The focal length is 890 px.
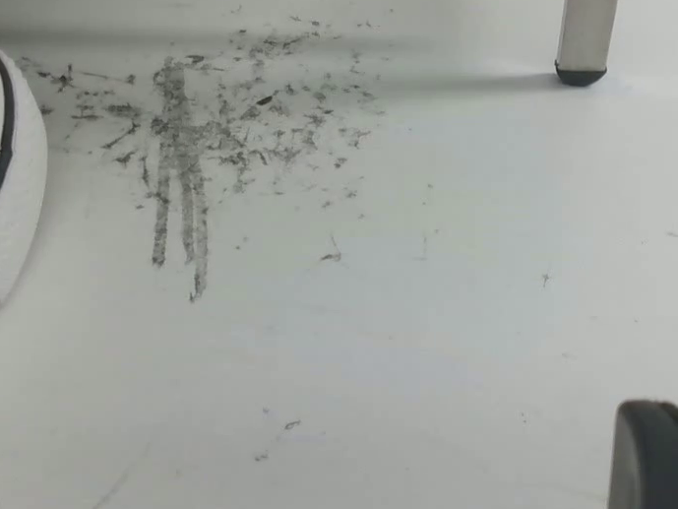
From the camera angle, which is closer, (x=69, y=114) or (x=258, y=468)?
(x=258, y=468)

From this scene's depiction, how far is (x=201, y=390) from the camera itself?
305 millimetres

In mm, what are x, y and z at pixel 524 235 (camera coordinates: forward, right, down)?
(344, 72, -7)

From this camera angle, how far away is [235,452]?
0.285 m

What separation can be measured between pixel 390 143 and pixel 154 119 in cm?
11.4

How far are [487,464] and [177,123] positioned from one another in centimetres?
23.0

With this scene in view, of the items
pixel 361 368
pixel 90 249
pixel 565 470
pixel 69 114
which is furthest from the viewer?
pixel 69 114

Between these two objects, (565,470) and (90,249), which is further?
(90,249)

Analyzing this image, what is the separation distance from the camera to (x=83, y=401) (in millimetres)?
307

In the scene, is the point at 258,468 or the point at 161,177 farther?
the point at 161,177

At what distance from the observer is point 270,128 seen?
16.21 inches

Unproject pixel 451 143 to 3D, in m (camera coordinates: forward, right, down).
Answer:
(0.392, 0.050, -0.049)

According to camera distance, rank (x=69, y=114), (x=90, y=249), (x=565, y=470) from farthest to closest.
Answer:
(x=69, y=114) > (x=90, y=249) > (x=565, y=470)

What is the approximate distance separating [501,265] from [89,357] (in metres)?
0.153

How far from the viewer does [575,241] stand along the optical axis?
0.338m

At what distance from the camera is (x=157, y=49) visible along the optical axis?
47.1cm

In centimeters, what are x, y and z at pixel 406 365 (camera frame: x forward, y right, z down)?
(30.2, 2.3, 3.8)

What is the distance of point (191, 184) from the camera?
38.7 cm

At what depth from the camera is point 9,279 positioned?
1.098ft

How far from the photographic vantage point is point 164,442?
29.1cm

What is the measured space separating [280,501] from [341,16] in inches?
11.61

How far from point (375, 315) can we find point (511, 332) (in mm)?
49
